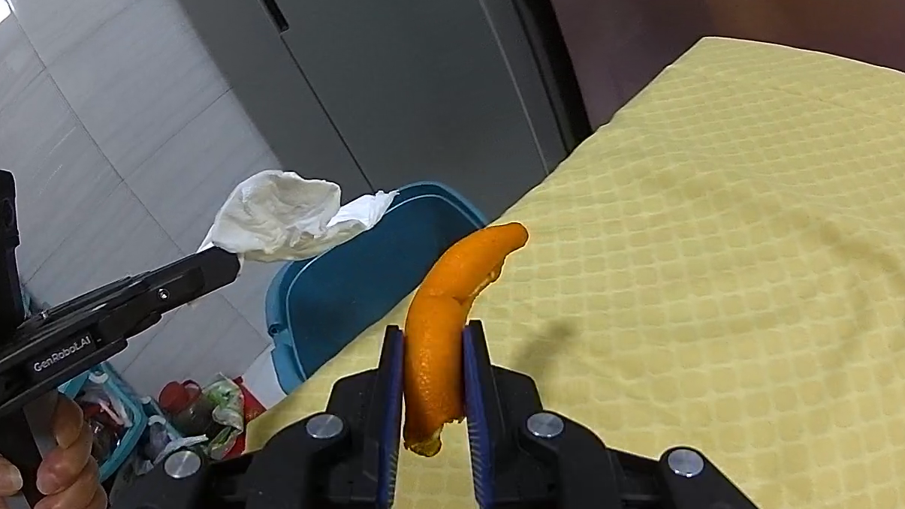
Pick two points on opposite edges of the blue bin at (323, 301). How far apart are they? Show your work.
True size ≈ 20.4 cm
Edge pixels: (272, 341), (454, 191)
Size in the image = √((454 − 272)² + (341 − 191)²) = 236 px
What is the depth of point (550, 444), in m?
0.073
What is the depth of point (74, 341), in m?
0.128
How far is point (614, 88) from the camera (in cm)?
64.2
